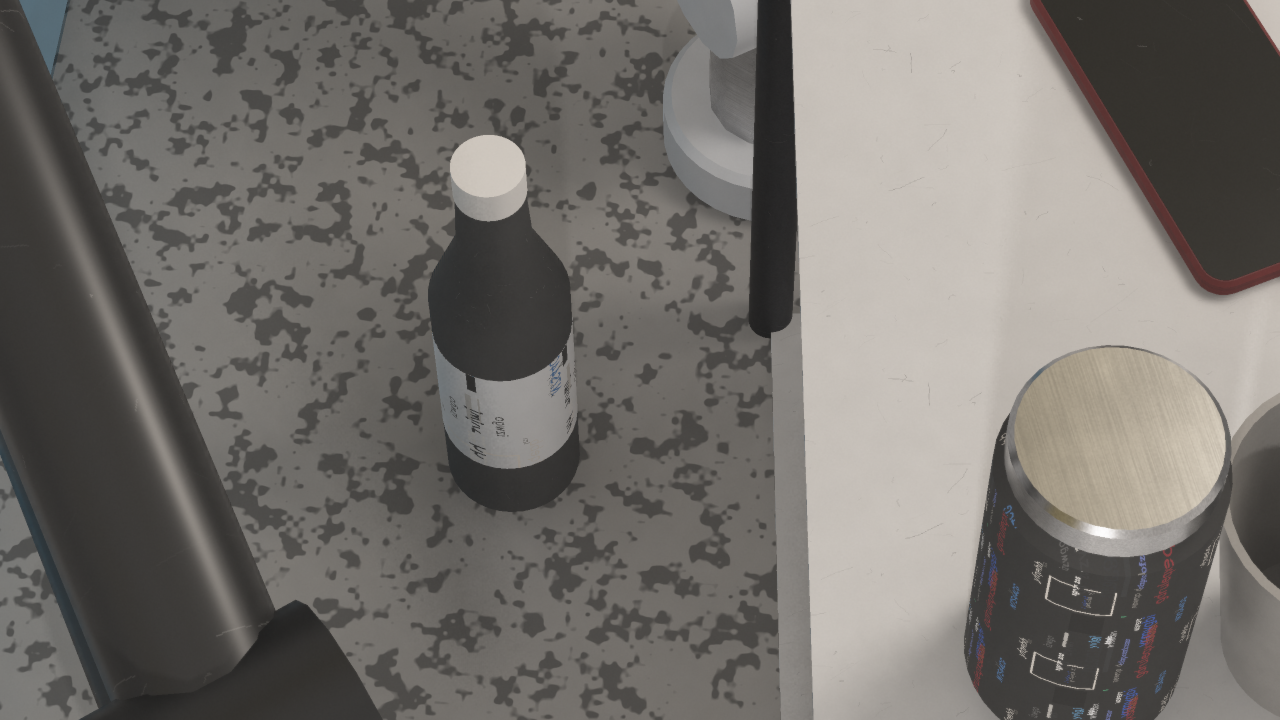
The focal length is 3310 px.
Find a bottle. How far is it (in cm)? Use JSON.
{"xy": [503, 339], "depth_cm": 137.1}
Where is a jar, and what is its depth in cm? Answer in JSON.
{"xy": [1097, 537], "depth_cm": 96.3}
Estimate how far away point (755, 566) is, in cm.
147.7
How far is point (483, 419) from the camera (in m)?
1.425
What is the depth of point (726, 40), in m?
1.453
